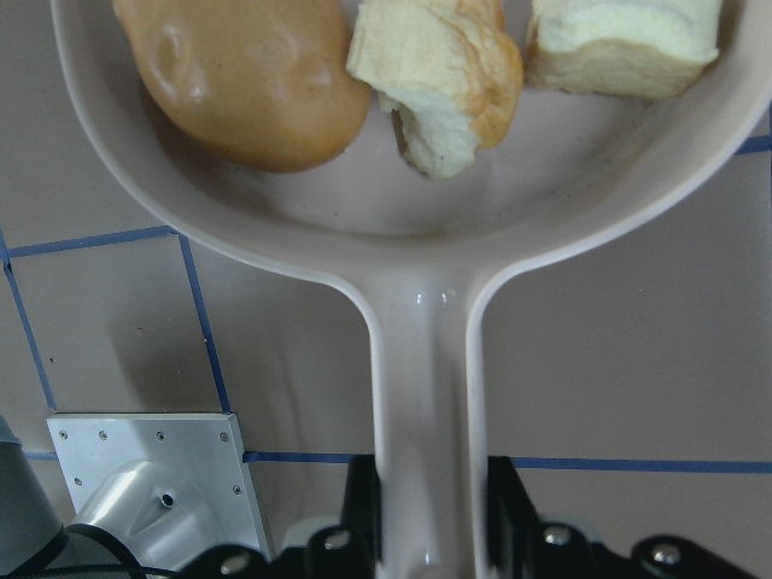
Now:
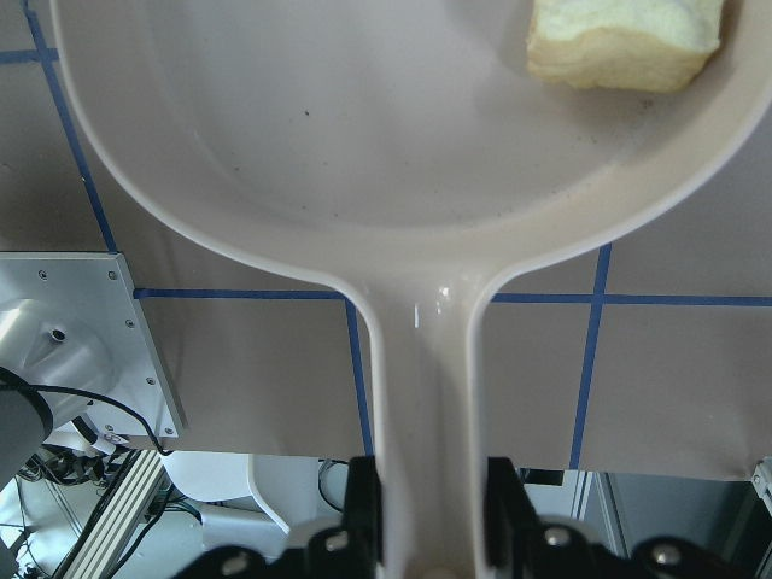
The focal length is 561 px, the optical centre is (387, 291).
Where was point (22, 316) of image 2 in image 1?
[137, 479]
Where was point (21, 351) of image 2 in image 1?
[129, 517]
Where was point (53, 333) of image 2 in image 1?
[163, 498]
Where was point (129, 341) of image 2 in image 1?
[235, 508]
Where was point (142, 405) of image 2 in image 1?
out of view
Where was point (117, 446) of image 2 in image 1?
out of view
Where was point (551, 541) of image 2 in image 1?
on the gripper
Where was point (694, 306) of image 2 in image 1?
out of view
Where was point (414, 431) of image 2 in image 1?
moved
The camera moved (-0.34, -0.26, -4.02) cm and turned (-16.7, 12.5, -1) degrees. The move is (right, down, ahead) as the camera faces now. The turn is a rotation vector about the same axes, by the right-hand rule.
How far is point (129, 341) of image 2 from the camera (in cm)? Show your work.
Match in image 1: (235, 508)
Lens distortion: small
With the camera's turn undone = (235, 508) rotated by (16.7, -12.5, 1) degrees = (106, 341)
Parallax in x = 106 − 129 = -23 px
Pixels from centre = 106 − 387 = -281 px
Depth = (focal length × move right − pixels from centre × move ahead) ÷ parallax = (561 × (-0.34) − (-281) × (-4.02)) ÷ (-23) = (-190.74 − 1129.62) ÷ (-23) = -1320.36 ÷ (-23) = 57.4 cm
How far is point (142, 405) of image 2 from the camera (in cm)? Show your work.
Match in image 1: out of view, so can't triangulate
Depth ≈ 63.0 cm
